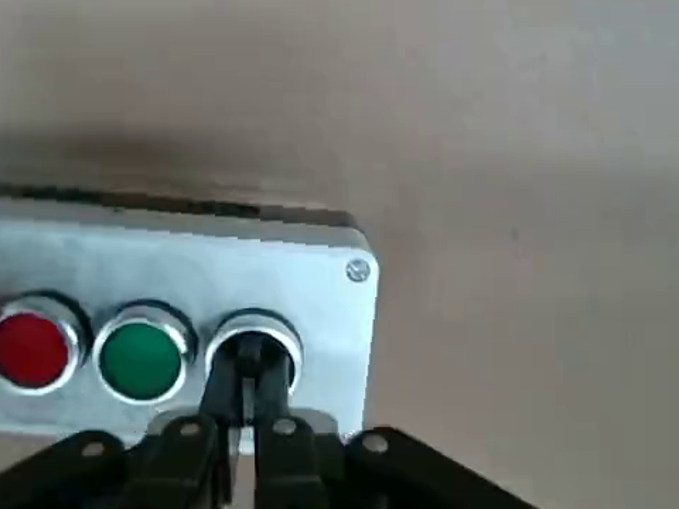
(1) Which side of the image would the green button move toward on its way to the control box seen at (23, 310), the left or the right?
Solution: Left
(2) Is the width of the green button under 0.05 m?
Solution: Yes
